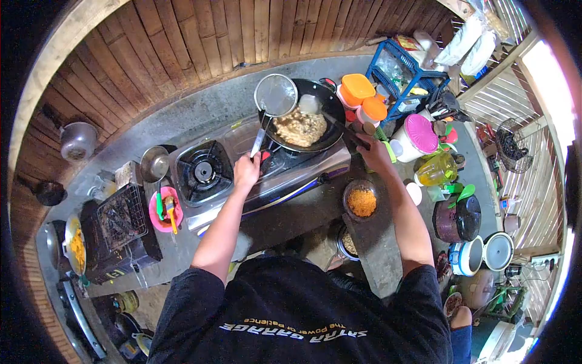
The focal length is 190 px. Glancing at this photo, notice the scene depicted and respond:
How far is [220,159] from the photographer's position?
679 mm

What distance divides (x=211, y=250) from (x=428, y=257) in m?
0.458

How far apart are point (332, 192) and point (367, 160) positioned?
38.9cm

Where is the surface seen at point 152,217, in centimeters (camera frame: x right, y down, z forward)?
(-65.7, 14.1, 67.8)

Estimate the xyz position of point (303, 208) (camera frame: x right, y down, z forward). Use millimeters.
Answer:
(43, 94, 809)

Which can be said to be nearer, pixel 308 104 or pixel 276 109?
pixel 276 109

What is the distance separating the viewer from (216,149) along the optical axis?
0.685m

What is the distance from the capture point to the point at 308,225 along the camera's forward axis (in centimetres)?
84.8

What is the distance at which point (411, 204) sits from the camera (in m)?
0.372

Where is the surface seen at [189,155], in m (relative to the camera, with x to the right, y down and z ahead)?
(-0.435, -0.129, 0.679)

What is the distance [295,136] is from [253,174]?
26.7 cm

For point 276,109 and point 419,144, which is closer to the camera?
point 276,109

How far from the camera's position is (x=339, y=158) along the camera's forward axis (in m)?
0.746

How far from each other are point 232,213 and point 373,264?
0.704m

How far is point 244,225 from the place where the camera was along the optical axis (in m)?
0.714

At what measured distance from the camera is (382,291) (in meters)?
0.740

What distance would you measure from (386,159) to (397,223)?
162mm

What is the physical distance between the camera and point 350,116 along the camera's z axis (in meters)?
0.806

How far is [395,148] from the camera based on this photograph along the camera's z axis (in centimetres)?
77.8

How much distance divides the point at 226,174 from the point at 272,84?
0.370m
